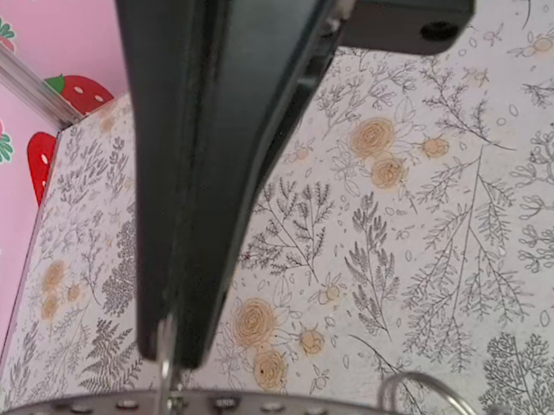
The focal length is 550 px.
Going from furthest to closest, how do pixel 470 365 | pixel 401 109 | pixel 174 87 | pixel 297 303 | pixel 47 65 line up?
pixel 47 65 > pixel 401 109 > pixel 297 303 > pixel 470 365 > pixel 174 87

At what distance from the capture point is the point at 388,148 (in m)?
0.50

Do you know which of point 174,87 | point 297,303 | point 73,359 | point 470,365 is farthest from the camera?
point 73,359

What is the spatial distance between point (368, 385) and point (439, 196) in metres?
0.14

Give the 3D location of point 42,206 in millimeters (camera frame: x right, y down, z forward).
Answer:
(-343, 2, 753)

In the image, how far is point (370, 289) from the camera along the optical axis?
44.7cm

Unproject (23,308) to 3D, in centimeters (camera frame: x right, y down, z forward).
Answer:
(-31.7, 12.1, 65.1)

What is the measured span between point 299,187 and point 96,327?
0.836 feet

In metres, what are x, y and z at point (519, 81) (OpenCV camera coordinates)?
(0.178, -0.094, 0.471)

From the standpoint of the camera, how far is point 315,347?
0.45 meters

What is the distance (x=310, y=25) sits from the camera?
0.08m

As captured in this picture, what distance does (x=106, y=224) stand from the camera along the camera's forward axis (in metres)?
0.65

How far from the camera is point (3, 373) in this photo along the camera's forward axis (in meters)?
0.61

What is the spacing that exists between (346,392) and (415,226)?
4.93 inches

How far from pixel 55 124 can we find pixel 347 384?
650mm

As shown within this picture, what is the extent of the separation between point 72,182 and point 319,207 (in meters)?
0.39

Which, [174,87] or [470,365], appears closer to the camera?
[174,87]

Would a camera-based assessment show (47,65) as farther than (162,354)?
Yes

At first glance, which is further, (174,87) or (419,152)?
(419,152)

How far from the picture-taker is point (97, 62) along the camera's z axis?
80.6 centimetres

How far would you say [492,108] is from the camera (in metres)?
0.47

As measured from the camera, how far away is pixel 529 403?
370 millimetres

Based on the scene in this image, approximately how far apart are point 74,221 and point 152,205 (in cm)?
65.6
